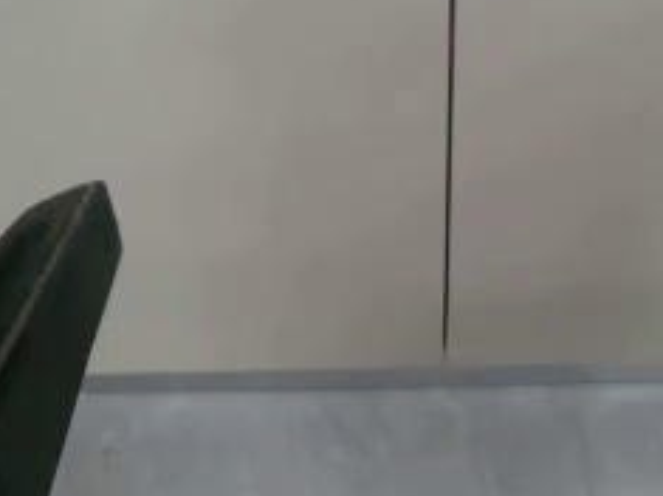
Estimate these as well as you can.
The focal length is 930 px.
distance between pixel <641, 308> and pixel <286, 122> (cm) = 28.0
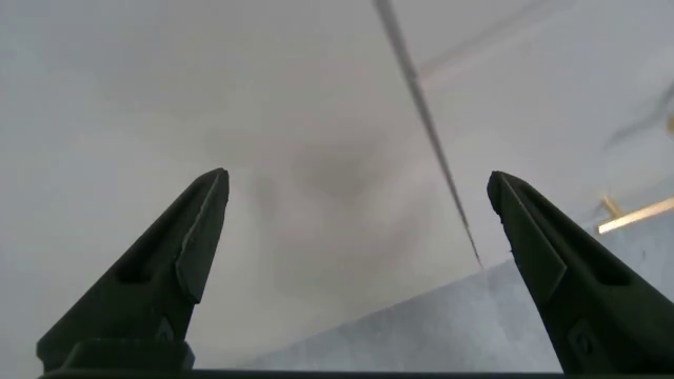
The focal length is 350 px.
distance between pixel <39, 323> and pixel <223, 267> (cm) = 10.9
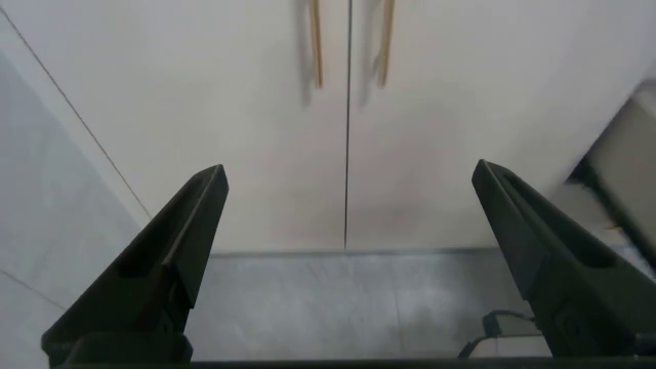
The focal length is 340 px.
distance between pixel <493, 127> and pixel <276, 263> (cm) = 55.5
